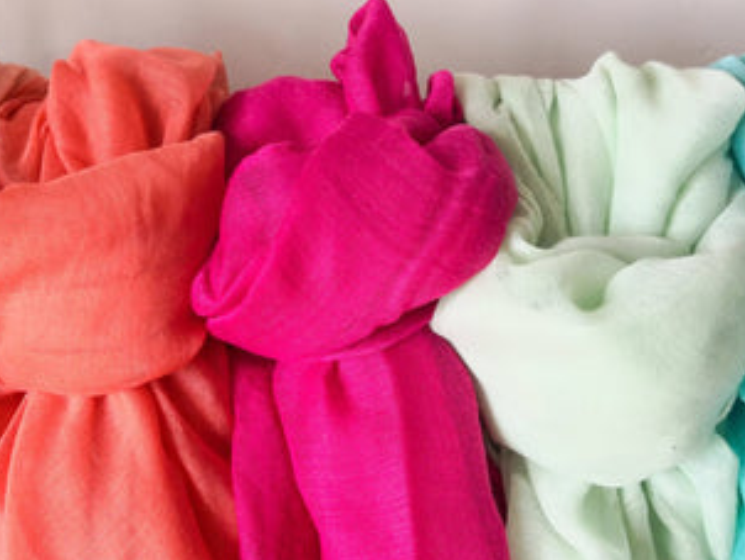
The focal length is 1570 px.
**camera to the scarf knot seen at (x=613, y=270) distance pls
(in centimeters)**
62.8 cm

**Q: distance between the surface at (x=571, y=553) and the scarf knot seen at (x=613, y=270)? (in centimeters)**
11.7 cm

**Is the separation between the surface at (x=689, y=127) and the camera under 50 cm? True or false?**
false

